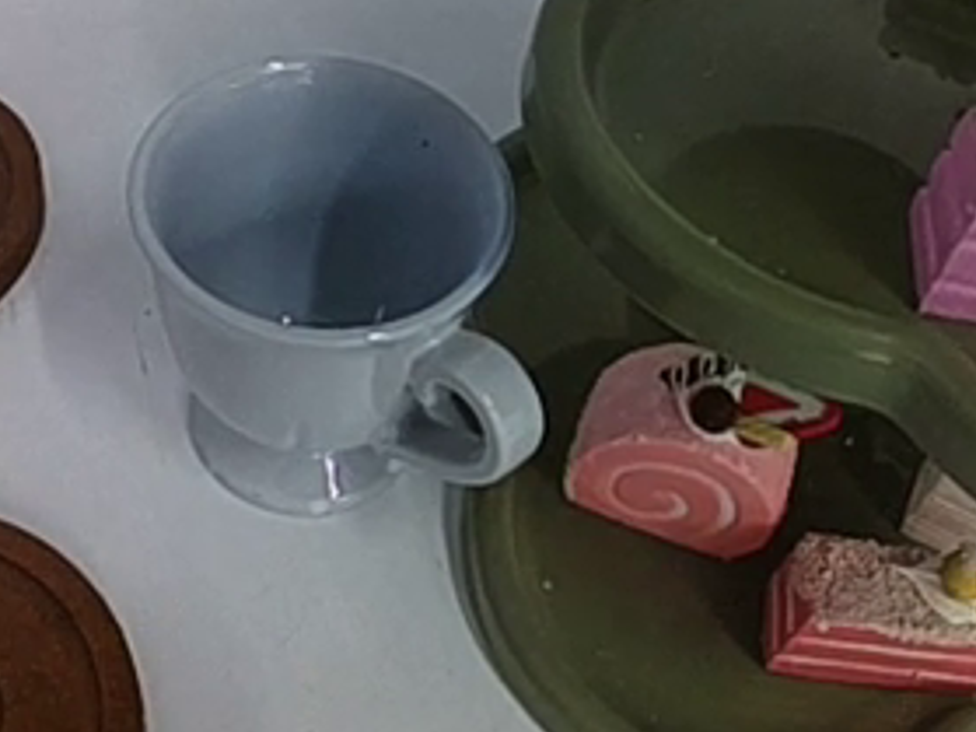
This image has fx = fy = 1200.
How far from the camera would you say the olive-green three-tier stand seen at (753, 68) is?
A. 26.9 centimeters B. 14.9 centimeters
A
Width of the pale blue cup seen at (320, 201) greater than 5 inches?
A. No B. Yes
A
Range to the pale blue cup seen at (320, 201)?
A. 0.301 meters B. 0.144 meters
A
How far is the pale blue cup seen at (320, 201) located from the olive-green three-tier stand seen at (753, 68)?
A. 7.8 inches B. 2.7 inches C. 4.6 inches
C
